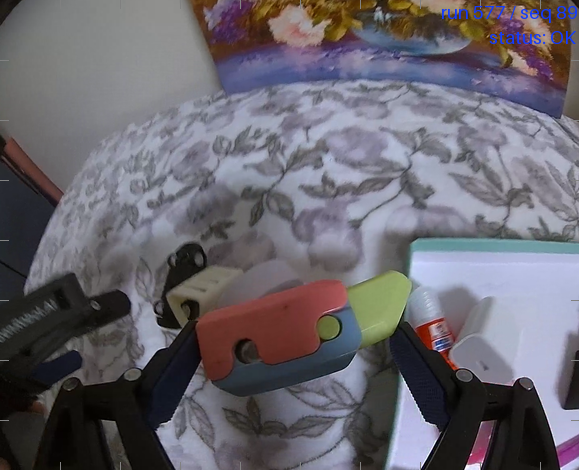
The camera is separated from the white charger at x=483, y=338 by 8.7 cm.
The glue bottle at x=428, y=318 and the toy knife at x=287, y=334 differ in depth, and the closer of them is the toy knife.
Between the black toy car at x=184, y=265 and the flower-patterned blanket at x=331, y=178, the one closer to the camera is the black toy car.
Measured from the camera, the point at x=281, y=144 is 26.1 cm away.
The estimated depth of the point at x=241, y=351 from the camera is 9.4 cm.
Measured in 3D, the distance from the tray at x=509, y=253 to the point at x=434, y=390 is 13.4 cm.
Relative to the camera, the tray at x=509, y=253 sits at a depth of 12.6 cm.
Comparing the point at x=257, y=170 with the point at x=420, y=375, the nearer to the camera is the point at x=420, y=375.
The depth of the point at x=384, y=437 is 10.9 cm.
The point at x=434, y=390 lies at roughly 6.1 cm from the camera.
